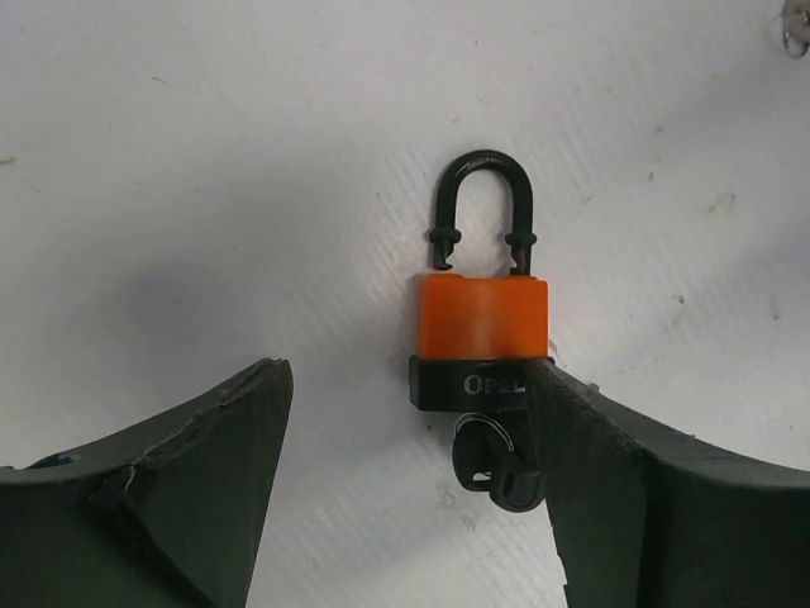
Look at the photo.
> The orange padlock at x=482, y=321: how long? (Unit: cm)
It's 8.4 cm long.
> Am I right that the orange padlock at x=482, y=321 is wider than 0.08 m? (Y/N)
N
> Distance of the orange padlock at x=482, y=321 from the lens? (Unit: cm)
Looks like 15.3 cm.
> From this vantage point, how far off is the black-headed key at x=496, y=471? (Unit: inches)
Estimated at 6.2 in.
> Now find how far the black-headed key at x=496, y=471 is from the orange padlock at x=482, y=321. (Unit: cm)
The distance is about 4.8 cm.
